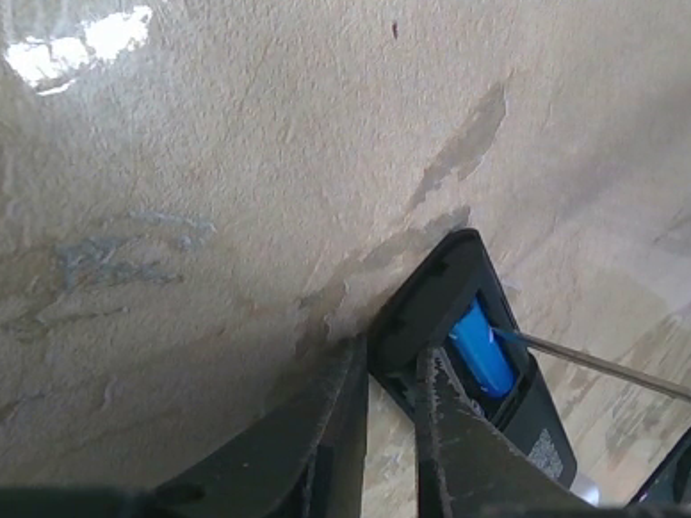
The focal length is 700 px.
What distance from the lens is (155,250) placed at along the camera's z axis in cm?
10.9

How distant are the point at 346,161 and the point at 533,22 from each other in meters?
0.054

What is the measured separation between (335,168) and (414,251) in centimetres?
3.5

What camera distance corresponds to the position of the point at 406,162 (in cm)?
13.7

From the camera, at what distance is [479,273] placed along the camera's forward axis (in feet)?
0.514

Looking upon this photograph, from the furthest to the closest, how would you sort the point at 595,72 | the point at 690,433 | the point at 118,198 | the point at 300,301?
1. the point at 690,433
2. the point at 595,72
3. the point at 300,301
4. the point at 118,198

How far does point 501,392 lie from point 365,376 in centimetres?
4.1

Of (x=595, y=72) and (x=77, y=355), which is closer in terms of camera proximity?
(x=77, y=355)

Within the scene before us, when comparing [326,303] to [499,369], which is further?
[499,369]

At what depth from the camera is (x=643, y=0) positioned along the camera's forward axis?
169 millimetres

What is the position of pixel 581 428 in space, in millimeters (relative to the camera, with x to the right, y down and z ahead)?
(100, 72, 288)

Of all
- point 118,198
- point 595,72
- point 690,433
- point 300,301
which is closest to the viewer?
point 118,198

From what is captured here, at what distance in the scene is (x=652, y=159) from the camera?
0.706ft

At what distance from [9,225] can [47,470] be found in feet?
0.142

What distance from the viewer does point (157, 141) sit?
0.329ft

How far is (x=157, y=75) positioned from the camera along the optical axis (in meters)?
0.096

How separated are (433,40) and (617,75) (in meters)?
0.076

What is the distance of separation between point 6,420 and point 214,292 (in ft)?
0.114

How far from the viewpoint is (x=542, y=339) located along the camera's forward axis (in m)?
0.218

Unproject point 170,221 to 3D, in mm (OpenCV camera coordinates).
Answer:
(-26, -6, 108)

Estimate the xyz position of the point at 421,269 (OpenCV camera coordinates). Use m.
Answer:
(0.017, 0.002, 0.155)

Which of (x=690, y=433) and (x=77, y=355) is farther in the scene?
(x=690, y=433)

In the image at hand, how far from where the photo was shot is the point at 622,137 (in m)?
0.194
